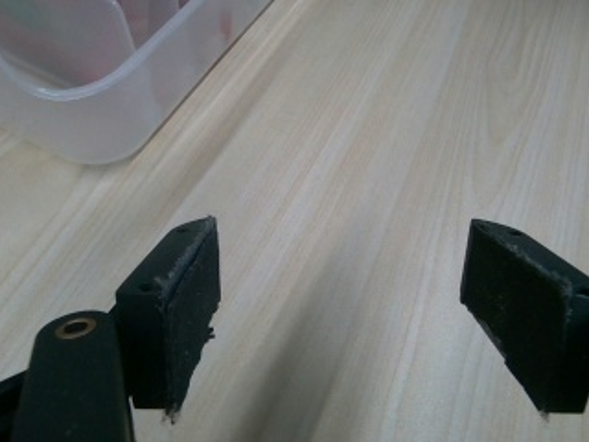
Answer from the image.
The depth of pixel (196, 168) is 175 mm.
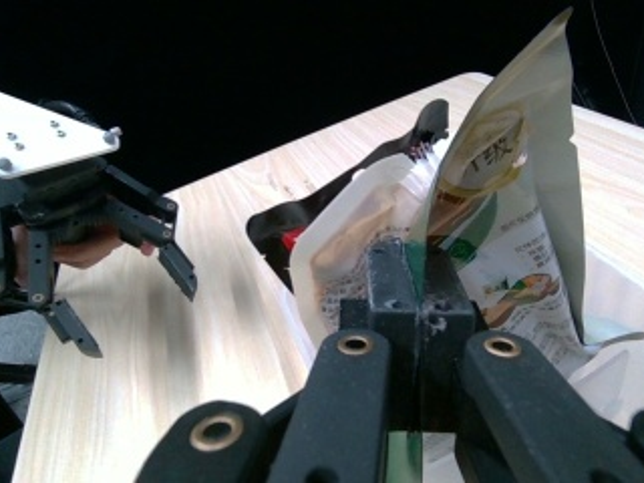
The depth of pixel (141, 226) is 315 mm.
